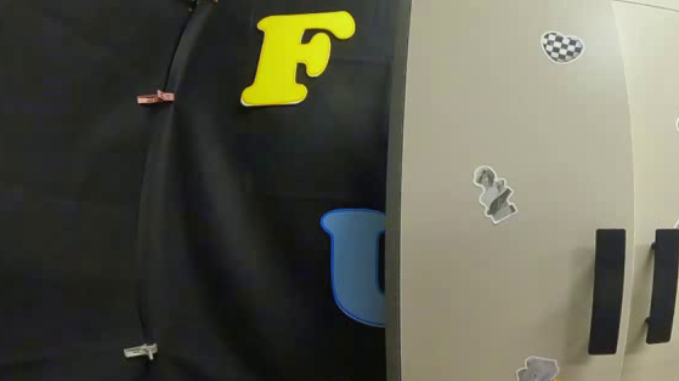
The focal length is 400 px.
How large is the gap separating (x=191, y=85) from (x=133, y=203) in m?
0.404

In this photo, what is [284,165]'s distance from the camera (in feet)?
3.288

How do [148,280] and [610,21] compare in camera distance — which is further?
[148,280]

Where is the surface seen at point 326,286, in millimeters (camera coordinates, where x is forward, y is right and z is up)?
(941, -41, -269)

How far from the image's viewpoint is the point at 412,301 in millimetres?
422

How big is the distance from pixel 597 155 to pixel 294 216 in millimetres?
741

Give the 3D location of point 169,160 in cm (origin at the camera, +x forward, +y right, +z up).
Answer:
(101.6, -48.3, 9.5)

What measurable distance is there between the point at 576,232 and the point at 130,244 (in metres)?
1.024

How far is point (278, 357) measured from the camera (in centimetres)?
91.7

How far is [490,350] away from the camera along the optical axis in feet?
1.265

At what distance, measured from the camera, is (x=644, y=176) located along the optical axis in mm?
348

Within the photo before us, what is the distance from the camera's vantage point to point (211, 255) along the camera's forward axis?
97.2cm

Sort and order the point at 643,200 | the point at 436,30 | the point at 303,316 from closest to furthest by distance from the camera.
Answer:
1. the point at 643,200
2. the point at 436,30
3. the point at 303,316

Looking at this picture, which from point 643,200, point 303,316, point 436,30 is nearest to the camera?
point 643,200

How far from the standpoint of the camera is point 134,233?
37.60 inches

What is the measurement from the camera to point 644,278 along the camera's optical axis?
33.0 cm

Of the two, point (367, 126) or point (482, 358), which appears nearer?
point (482, 358)

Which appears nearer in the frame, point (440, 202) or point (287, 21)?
point (440, 202)

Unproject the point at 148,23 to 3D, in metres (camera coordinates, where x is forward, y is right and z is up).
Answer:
(0.962, -0.607, 0.547)

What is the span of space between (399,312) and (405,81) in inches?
12.49

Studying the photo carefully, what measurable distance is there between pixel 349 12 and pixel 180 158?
0.673 meters

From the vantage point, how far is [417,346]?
41.5cm

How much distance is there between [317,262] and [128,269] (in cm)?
53.1
